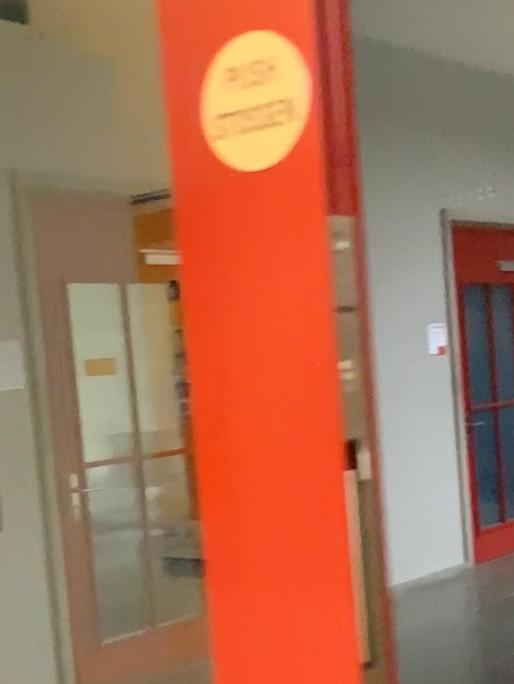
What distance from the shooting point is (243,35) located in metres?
0.56

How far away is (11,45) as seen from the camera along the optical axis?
1413mm

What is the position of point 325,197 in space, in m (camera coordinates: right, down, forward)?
(0.03, -0.06, 0.55)

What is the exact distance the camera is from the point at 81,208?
4.86 feet

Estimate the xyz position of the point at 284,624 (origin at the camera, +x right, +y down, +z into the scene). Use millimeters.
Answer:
(13, 132, 562)

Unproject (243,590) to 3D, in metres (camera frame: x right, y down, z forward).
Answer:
(-0.01, 0.12, 0.58)

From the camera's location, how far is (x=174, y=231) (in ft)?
1.98

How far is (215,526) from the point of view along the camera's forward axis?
0.59 meters

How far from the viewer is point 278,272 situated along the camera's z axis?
56 cm

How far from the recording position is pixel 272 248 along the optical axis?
557 millimetres

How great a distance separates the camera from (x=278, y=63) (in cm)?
55

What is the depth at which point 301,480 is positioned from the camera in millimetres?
545
